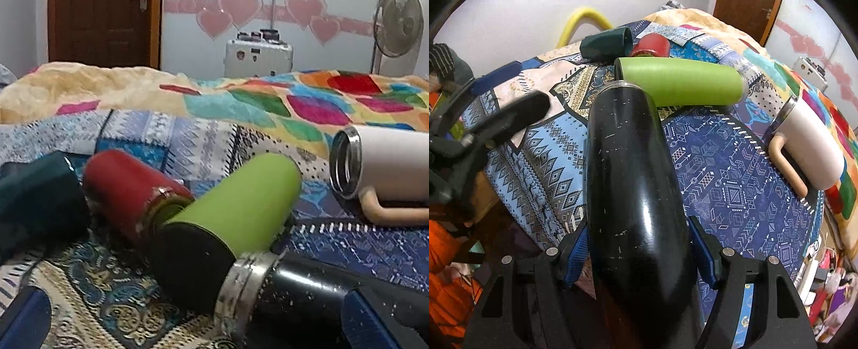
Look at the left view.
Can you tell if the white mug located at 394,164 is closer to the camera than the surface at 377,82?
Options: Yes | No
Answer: Yes
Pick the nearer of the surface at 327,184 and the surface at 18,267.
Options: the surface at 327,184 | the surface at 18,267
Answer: the surface at 18,267
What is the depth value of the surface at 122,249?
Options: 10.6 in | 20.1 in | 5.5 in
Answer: 10.6 in
